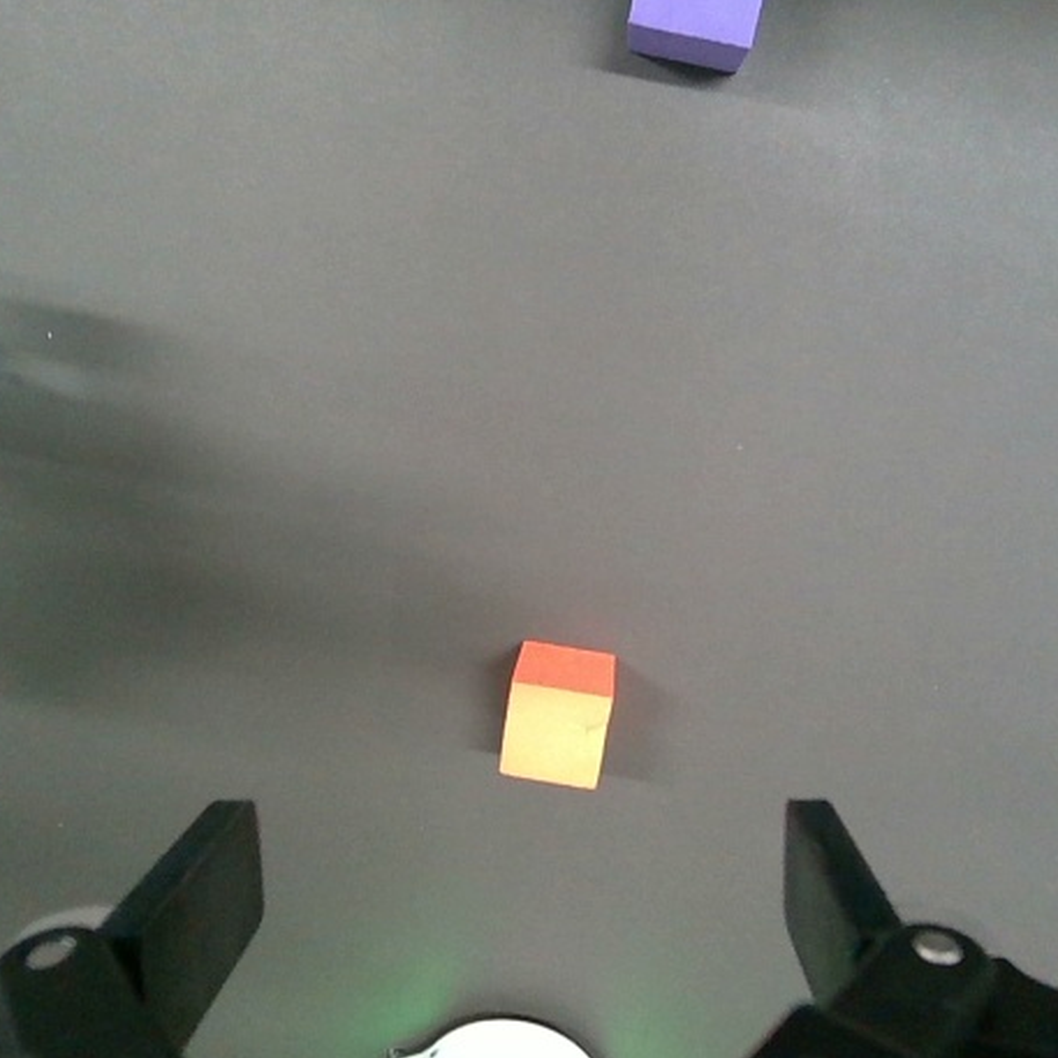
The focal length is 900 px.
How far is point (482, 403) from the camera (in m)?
0.54
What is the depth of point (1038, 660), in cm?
55.7
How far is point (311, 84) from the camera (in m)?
0.50
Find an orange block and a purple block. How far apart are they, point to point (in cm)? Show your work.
Orange block: pixel (561, 702), depth ≈ 52.2 cm
Purple block: pixel (693, 12), depth ≈ 42.4 cm
Difference across the image ≈ 35.5 cm
Depth difference = 52.2 − 42.4 = 9.8 cm
Total distance = √(difference across the image² + depth difference²) = √(35.5² + 9.8²) = 36.8 cm
